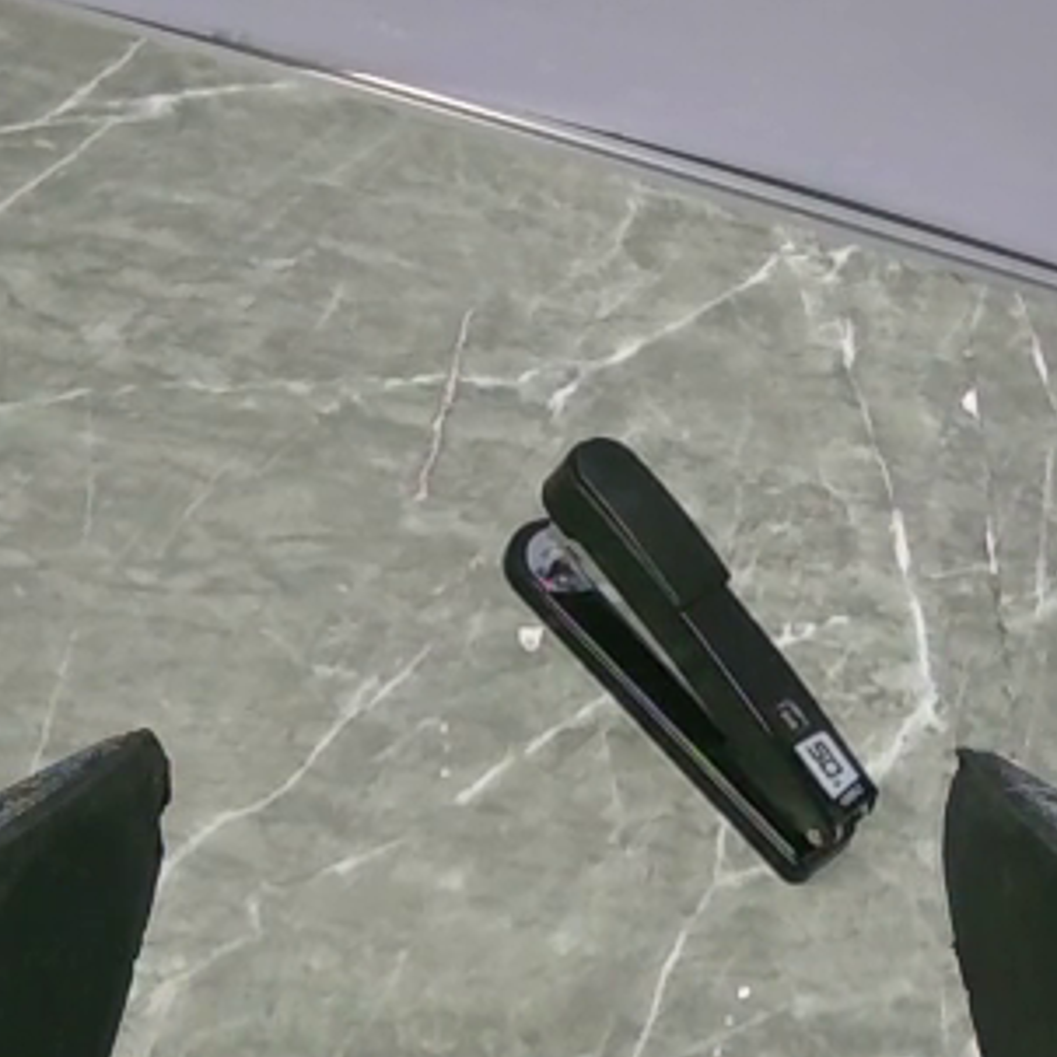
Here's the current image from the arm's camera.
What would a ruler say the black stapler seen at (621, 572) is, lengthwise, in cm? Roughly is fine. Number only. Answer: 14
